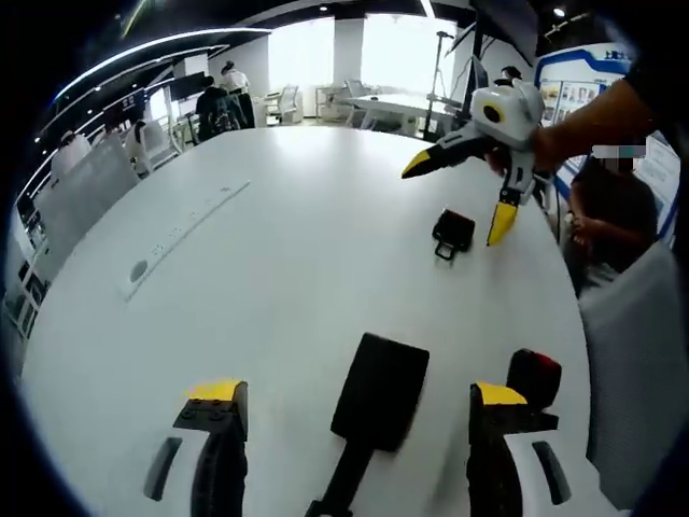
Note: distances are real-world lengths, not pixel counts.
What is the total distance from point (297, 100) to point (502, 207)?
441.1 cm

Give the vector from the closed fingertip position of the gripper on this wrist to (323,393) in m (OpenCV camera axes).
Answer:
(-0.027, 0.032, 0.041)

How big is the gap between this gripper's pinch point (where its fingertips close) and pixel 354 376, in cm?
2.5

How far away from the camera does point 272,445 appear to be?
125 millimetres

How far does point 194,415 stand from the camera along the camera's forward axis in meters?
0.060

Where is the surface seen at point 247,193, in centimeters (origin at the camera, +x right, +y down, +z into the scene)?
(-18.9, -14.4, 35.1)

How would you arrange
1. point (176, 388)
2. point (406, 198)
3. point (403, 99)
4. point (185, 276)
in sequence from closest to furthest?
point (176, 388) < point (185, 276) < point (406, 198) < point (403, 99)

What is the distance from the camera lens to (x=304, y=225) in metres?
0.288

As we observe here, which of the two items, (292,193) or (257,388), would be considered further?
(292,193)

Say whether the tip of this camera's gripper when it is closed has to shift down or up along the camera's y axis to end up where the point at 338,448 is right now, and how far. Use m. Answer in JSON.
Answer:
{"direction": "down", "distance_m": 0.065}

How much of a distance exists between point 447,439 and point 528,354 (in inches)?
3.81

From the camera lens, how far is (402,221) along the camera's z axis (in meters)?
0.299

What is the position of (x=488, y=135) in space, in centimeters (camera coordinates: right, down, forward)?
(17.1, -18.0, 21.5)

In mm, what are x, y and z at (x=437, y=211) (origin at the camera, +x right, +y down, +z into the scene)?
(126, -97, 321)

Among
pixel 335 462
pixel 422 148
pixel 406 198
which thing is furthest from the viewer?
pixel 422 148

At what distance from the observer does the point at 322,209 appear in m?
0.313

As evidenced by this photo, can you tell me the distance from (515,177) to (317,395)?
0.295 m

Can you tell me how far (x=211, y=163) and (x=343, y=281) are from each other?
1.855 feet

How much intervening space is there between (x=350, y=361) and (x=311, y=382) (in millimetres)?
36

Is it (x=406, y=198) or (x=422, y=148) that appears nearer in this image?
(x=406, y=198)

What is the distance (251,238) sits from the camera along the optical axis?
270 millimetres

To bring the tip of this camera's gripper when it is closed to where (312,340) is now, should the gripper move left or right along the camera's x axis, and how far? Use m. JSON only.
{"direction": "left", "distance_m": 0.039}

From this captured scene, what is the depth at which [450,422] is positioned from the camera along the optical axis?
5.47 inches

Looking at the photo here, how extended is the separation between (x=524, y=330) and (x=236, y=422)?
0.856 feet

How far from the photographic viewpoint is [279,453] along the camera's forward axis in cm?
12.2

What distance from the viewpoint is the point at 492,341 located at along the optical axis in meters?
0.184
